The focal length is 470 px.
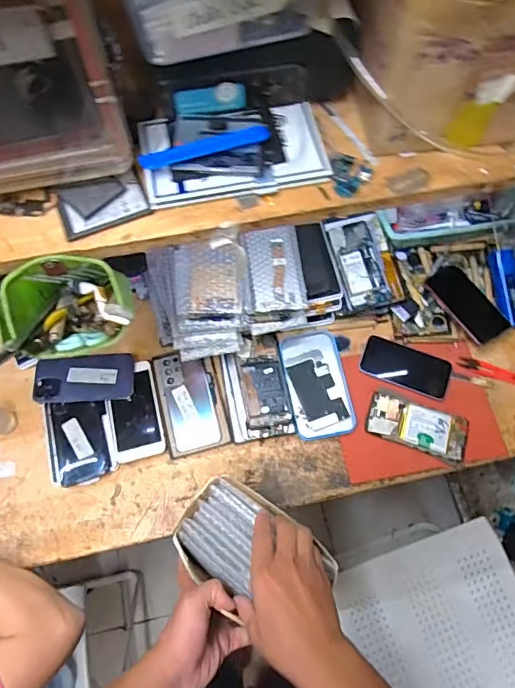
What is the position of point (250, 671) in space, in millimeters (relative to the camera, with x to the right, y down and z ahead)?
(-8, 346, 497)

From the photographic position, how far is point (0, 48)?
32.3 centimetres

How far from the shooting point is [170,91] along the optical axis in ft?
1.397

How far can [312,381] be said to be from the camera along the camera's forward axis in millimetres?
787

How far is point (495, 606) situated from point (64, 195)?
1.056m

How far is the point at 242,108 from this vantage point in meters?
0.448

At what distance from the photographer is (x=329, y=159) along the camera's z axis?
446mm

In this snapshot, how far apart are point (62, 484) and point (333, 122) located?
0.629m

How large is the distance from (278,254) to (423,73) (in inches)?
14.81

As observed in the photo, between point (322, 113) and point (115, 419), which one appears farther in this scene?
point (115, 419)

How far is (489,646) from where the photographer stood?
91.7 centimetres

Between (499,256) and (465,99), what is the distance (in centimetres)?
48.3

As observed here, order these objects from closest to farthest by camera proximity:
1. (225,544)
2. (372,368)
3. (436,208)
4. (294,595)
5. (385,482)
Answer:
(294,595)
(225,544)
(385,482)
(436,208)
(372,368)

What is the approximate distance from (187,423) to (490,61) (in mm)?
604

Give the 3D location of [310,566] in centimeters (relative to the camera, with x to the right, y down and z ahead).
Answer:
(5.3, 22.5, 47.6)

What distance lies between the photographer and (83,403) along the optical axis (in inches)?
30.01

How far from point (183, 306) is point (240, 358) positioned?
14.8 centimetres

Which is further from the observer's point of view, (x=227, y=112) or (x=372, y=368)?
(x=372, y=368)

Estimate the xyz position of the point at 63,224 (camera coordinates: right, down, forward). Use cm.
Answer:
(-17.4, -10.7, 42.0)

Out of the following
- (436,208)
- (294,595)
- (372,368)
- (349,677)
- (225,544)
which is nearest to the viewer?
(349,677)

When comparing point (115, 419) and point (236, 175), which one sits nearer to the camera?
point (236, 175)

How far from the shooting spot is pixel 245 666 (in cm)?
50.1

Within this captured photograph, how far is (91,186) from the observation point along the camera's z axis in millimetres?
435
